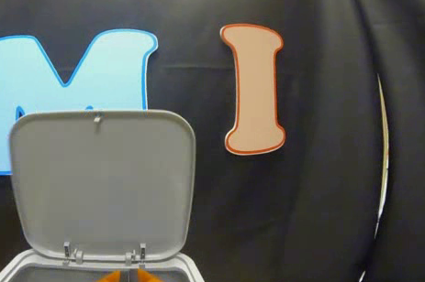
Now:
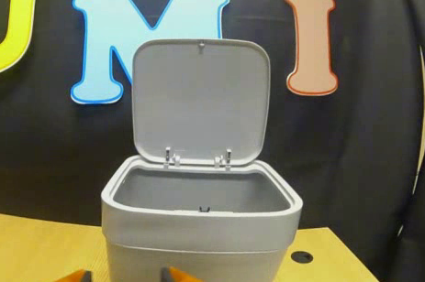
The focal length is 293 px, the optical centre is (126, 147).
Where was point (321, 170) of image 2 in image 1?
[268, 232]
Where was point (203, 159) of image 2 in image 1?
[111, 255]
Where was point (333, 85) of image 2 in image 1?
[280, 140]
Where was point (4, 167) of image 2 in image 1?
out of view
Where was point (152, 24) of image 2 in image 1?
[65, 78]
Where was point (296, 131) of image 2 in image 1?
[239, 193]
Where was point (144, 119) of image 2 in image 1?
[33, 208]
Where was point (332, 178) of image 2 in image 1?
[282, 237]
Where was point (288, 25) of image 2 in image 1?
[227, 72]
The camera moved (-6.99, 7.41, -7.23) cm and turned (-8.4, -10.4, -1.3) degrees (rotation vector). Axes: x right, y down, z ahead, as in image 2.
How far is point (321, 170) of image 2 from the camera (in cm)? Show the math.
Same point in image 1: (268, 232)
Lens distortion: too large to triangulate
Depth: about 60.4 cm
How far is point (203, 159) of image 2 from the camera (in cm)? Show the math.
Same point in image 1: (111, 255)
Lens distortion: too large to triangulate
Depth: about 41.0 cm
